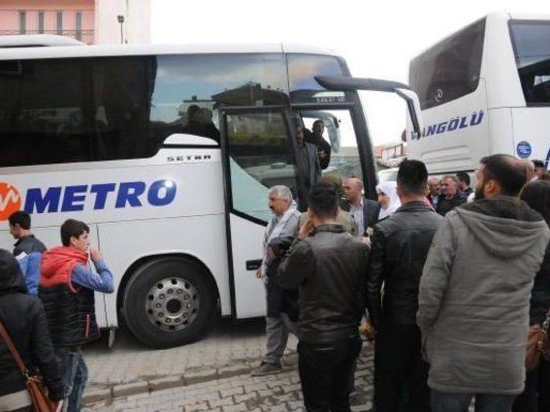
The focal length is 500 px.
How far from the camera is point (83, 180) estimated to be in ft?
17.8

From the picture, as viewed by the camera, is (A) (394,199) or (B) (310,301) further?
(A) (394,199)

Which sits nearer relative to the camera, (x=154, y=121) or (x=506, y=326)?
(x=506, y=326)

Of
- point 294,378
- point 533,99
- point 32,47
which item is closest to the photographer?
point 294,378

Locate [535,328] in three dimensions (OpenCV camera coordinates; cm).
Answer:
(148, 69, 288)

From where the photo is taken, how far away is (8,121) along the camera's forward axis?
5391mm

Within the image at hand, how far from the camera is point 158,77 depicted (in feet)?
18.6

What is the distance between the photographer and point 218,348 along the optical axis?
558cm

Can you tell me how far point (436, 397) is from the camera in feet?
8.32

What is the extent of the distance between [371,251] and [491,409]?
0.99 m

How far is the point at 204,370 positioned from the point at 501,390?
10.2ft

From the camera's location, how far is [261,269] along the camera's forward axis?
4827 mm

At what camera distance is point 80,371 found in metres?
3.68

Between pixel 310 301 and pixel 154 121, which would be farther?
pixel 154 121

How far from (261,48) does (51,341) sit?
4031 mm

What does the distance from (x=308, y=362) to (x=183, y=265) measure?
9.96 feet

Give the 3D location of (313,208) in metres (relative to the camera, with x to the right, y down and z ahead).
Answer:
(0.23, 0.02, 2.95)

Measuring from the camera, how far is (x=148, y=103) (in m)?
5.62

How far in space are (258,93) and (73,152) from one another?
2157mm

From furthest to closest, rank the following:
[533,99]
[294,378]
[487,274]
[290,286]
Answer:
[533,99], [294,378], [290,286], [487,274]

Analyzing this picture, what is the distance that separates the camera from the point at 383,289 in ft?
10.1

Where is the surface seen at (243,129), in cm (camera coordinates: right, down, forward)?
(-35, -86, 569)

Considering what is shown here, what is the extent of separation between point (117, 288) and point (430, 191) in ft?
15.3
